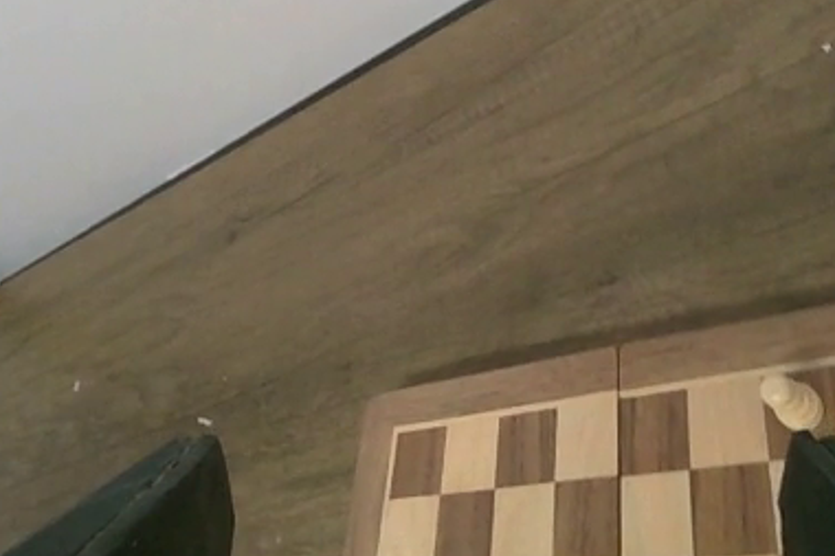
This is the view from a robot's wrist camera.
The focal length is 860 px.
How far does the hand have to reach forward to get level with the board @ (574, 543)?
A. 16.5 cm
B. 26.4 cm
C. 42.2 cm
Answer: A.
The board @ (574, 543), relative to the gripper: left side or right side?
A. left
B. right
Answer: B.
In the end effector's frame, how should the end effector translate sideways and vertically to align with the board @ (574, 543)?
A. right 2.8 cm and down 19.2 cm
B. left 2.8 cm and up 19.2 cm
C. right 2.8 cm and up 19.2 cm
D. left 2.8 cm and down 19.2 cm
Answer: A.
